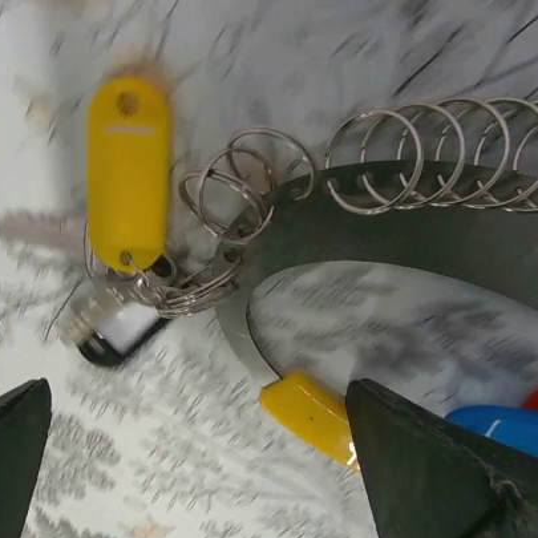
<question>Check whether the yellow tag at (x=128, y=112) lies right of the TCP. True or false?</question>
<answer>false</answer>
<question>how far ahead of the gripper tips is the yellow tag at (x=128, y=112) along its axis
Give it in centimeters. Round it.</question>
<answer>~3 centimetres</answer>
